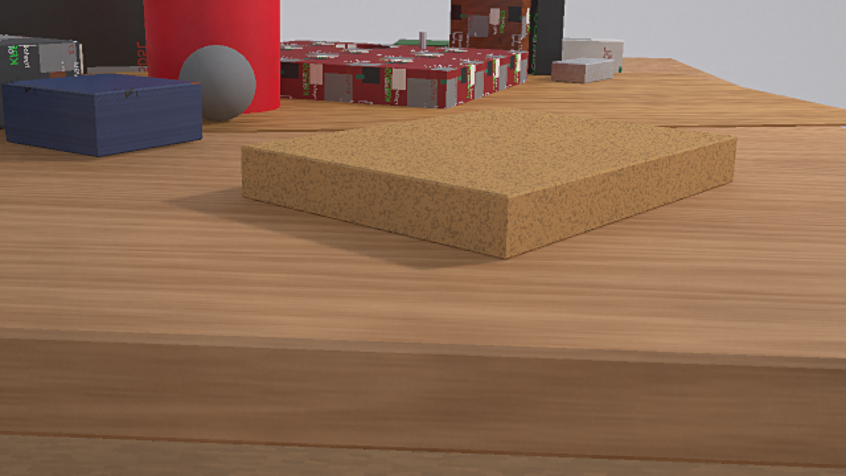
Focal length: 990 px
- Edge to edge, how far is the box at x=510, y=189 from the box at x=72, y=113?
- 10.4 centimeters
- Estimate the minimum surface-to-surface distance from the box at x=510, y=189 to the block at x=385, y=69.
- 13.6 centimeters
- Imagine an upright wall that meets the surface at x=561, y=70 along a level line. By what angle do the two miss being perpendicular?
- 89°
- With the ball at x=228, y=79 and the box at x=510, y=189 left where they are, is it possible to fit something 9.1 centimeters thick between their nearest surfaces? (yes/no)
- yes
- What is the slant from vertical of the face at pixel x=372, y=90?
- 0°
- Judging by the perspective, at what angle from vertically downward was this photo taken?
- 75°
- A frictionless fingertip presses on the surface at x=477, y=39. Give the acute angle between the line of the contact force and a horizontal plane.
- 0°
